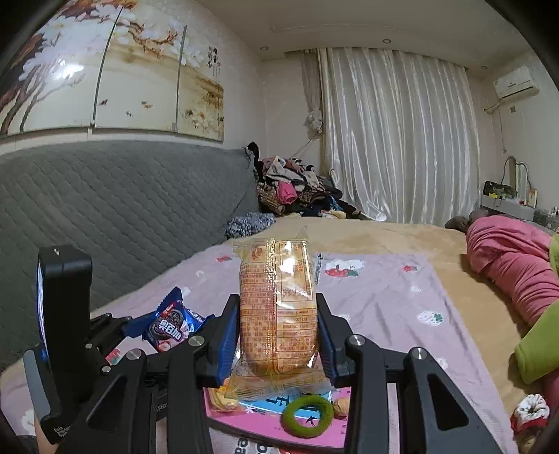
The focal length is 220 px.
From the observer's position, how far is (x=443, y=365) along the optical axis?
0.281 m

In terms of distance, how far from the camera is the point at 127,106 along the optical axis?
738 mm

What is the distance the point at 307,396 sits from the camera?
0.281 metres

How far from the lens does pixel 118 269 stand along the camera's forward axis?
621mm

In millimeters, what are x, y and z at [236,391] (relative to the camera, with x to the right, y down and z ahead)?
(-21, 76, 91)

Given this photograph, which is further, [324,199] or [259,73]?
[259,73]

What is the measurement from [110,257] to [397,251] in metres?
1.195

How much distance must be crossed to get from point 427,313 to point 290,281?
0.537 metres

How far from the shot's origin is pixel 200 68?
1.188m

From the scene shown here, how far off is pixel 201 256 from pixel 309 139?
219.9 centimetres

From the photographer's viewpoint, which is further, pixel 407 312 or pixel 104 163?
pixel 104 163

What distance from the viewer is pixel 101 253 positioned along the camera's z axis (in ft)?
1.824

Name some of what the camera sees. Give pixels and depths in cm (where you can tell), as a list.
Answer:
- tall yellow wafer packet [280, 307]: 9.7 cm
- green cushion [538, 346]
- walnut [341, 407]: 24.6 cm
- green ring [307, 416]
- pink box [266, 424]: 24.6 cm

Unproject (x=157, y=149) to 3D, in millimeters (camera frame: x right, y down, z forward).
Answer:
(-593, -465, 866)

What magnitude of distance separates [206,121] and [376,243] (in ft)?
4.858

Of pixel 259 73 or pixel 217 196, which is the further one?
pixel 259 73

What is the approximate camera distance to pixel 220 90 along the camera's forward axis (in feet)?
4.960

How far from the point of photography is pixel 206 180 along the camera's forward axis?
3.866 feet
